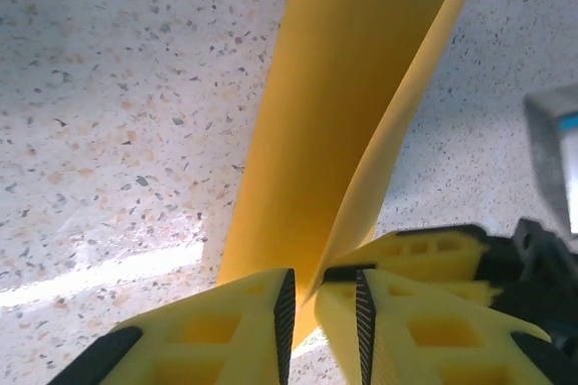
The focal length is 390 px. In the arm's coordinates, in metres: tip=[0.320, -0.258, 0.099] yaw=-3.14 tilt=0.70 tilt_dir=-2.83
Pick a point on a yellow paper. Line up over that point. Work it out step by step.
Yellow paper: pixel (366, 27)
Where the gripper would land: (191, 180)
Gap right in the picture ≈ 0.094 m
Gap up in the picture ≈ 0.061 m
Picture right, in the arm's axes = (cos(yaw), sin(yaw)) = (cos(-3.14), sin(-3.14)) = (-1.000, -0.002)
Picture up, in the arm's axes = (-sin(yaw), cos(yaw)) = (0.002, -1.000)
Move = gap right × picture right + gap up × picture up = 0.094 × (-1.000, -0.002) + 0.061 × (0.002, -1.000) = (-0.094, -0.061) m
Target = tip + move = (0.320, -0.258) + (-0.094, -0.061) = (0.226, -0.319) m
Length of the move = √((-0.094)² + (-0.061)²) = 0.112 m
Lined up before the move (within 0.02 m)? 0.112 ≥ 0.02, so no
